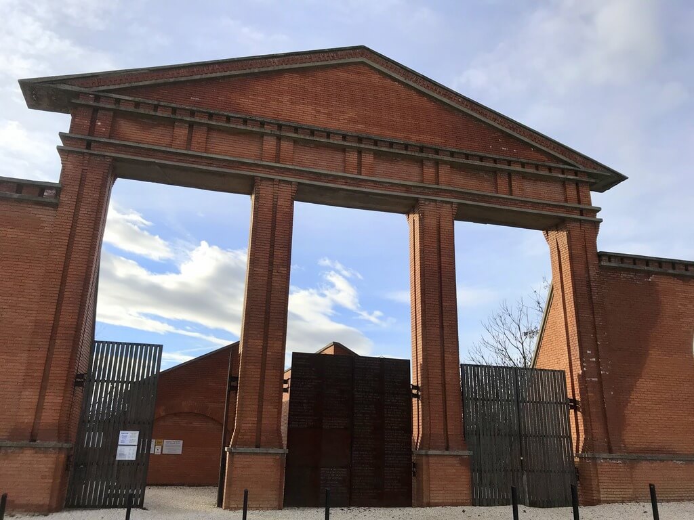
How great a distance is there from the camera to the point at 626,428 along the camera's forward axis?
1387 cm

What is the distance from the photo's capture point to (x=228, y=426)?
39.4ft

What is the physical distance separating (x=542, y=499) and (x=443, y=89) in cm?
1171

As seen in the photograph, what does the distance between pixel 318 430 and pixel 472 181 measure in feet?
27.2

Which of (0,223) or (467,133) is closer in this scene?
(0,223)

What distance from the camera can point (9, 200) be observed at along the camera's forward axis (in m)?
11.8

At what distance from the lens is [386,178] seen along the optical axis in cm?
1445

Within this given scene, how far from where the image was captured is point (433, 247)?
14.2 metres

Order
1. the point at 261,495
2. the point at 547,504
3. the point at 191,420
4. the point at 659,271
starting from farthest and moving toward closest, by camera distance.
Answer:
the point at 191,420 > the point at 659,271 > the point at 547,504 > the point at 261,495

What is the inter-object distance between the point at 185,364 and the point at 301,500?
1032cm

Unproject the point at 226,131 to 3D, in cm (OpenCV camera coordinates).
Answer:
(-320, -340, 1366)

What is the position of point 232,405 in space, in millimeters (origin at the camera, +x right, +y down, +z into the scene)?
(-2701, 3434, 12133)

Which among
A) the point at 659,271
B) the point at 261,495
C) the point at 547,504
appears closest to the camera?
the point at 261,495

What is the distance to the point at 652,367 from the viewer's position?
14586 mm

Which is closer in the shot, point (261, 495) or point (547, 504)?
point (261, 495)

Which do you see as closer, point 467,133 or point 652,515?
point 652,515

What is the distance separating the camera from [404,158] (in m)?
14.8

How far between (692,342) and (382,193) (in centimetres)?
1015

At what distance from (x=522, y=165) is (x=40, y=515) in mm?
14831

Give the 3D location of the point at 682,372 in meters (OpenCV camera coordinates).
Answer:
(9.59, 3.23, 14.77)

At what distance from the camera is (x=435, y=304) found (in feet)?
45.0

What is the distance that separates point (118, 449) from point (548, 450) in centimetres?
1060

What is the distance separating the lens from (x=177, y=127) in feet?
43.7
